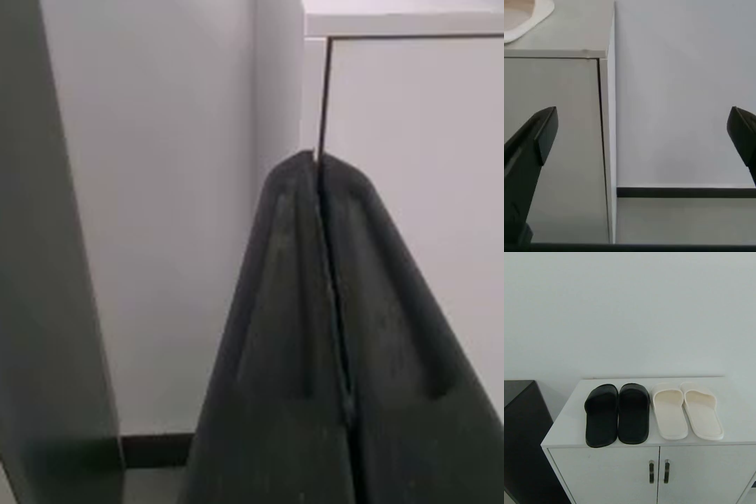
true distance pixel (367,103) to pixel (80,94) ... 11.7 in.
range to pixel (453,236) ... 12.9 in.
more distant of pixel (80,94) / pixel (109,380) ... Pixel (109,380).
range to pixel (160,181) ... 22.6 in.
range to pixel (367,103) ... 10.8 in.
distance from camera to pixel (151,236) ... 24.3 in.
